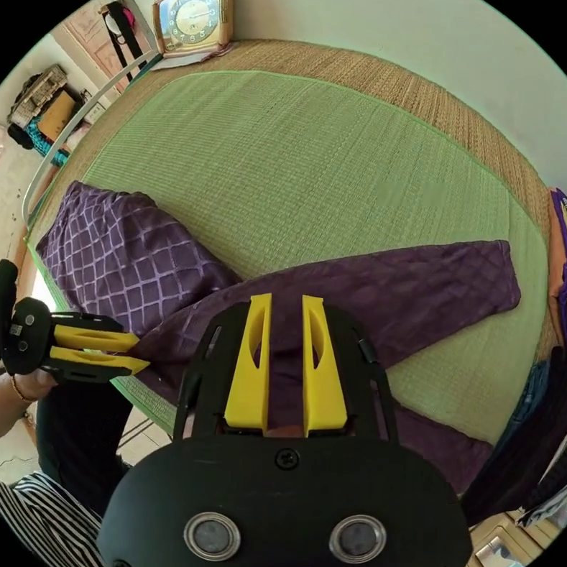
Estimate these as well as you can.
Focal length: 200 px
[request] The point at (217, 302) and the point at (310, 261): which of them is farther from the lens? Answer in JSON.
[reply] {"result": "point at (310, 261)"}
[request] Length of the straight line joining the point at (217, 302) and the point at (292, 392) (centimetres)? Answer in JSON.
[reply] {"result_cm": 11.3}
[request] What depth does the camera see the point at (292, 392) at (centimetres)? Answer in JSON.
[reply] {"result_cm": 17.6}
[request] Which is closer to the camera if you compare the point at (326, 199) and the point at (297, 289)? Answer in JSON.
[reply] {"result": "point at (297, 289)"}
